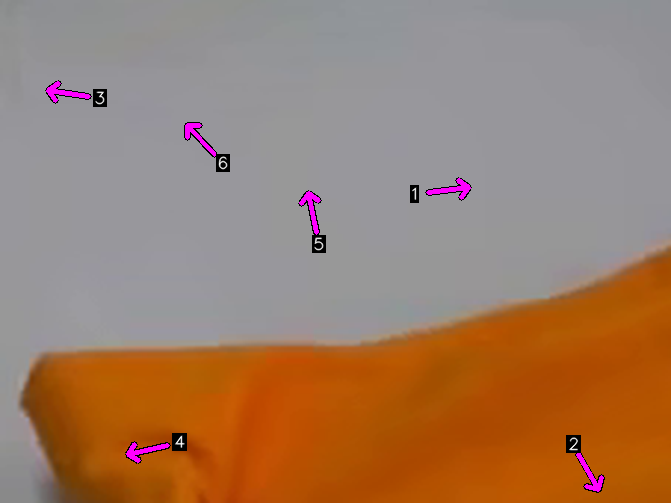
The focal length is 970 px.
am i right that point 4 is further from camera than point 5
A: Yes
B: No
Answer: B: No
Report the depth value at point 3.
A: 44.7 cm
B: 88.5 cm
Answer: A: 44.7 cm
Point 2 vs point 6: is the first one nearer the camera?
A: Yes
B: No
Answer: A: Yes
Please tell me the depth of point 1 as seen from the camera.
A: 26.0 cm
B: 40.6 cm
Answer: B: 40.6 cm
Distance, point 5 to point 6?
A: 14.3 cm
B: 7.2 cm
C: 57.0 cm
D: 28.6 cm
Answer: B: 7.2 cm
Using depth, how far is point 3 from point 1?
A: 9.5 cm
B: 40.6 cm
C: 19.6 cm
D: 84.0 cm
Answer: C: 19.6 cm
